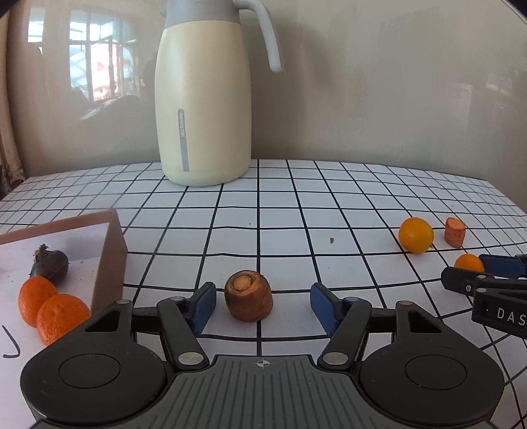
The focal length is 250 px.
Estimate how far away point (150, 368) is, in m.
0.052
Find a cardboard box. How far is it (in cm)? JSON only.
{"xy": [110, 260], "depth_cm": 15.0}
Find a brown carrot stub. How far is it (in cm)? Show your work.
Location: (249, 296)
Edge pixels: (225, 300), (271, 292)
Span in the image = √((271 - 225)² + (300 - 292)²) = 47 px
Physical span ≈ 2.9 cm
Depth = focal length × physical span / span in the image = 250 × 2.9 / 47 = 15.4 cm
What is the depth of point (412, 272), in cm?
18.9
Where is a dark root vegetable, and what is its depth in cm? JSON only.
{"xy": [53, 264], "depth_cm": 14.6}
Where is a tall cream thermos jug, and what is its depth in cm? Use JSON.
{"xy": [204, 99], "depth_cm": 25.2}
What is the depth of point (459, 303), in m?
0.154
